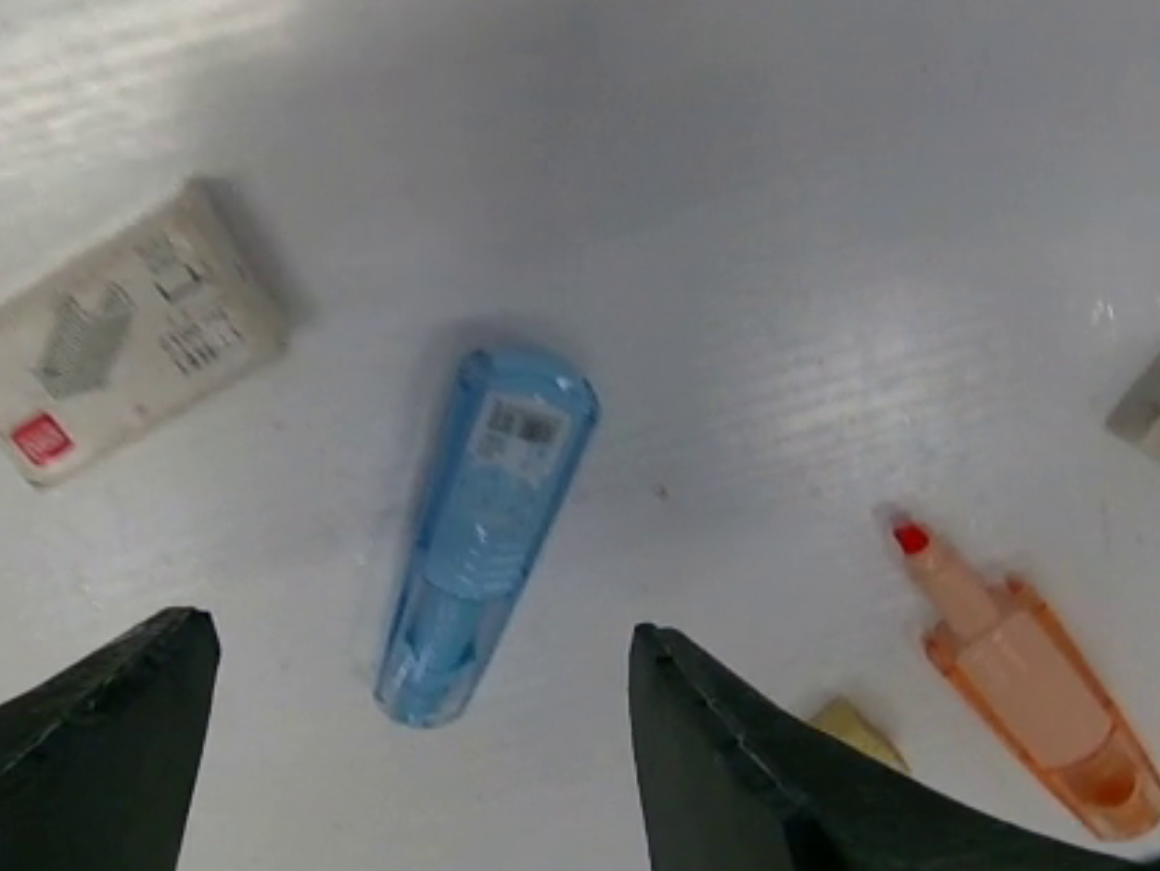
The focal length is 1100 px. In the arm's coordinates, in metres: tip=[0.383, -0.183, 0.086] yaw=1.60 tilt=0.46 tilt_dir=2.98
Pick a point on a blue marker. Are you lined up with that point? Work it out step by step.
Blue marker: at (524, 413)
Going straight down, the gripper lands at: (395, 448)
Error right in the image ≈ 0.023 m
Error up in the image ≈ 0.011 m
Image right, in the arm's axes = (cos(yaw), sin(yaw)) = (cos(1.60), sin(1.60)) = (-0.029, 1.000)
Image up, in the arm's axes = (-sin(yaw), cos(yaw)) = (-1.000, -0.029)
Move = error right · image right + error up · image up = 0.023 · (-0.029, 1.000) + 0.011 · (-1.000, -0.029) = (-0.012, 0.023) m
Goal = tip + move = (0.383, -0.183) + (-0.012, 0.023) = (0.371, -0.160) m
Distance to move = √((-0.012)² + 0.023²) = 0.026 m
Lined up (within 0.02 m)? 0.026 ≥ 0.02, so no
